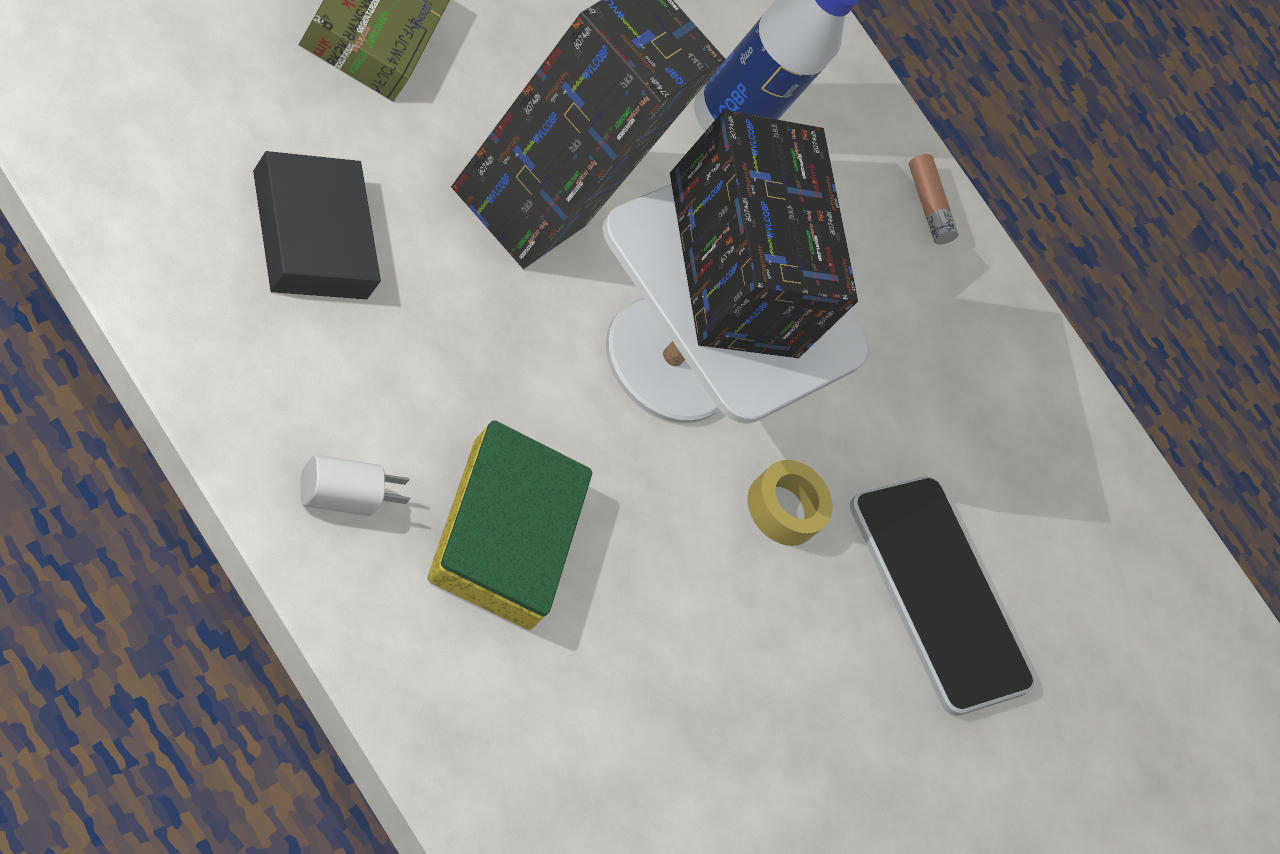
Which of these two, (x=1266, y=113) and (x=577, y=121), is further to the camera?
(x=1266, y=113)

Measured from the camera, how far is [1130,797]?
1677 mm

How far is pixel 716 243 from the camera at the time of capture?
1.545 m

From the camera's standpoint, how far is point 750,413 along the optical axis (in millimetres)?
1548

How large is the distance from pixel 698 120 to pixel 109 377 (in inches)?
19.10

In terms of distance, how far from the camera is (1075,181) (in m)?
3.027

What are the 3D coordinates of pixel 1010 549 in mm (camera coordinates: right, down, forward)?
(249, 82, 1730)

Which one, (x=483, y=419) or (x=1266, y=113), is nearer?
(x=483, y=419)

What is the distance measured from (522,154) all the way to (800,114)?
30.6 cm

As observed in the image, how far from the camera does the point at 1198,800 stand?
67.04 inches

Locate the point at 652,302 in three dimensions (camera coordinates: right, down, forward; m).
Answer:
(0.008, -0.075, 1.557)

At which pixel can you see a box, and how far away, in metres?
(585, 122), 1.547 metres

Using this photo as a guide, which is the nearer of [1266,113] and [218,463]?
[218,463]

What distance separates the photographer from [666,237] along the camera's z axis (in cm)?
158.3

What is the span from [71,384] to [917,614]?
3.085 ft

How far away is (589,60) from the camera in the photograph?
151.9 centimetres

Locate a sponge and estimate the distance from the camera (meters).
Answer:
(510, 525), 1.519 meters

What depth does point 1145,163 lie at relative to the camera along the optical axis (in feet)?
10.172

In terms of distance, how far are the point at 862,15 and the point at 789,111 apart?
120.0cm
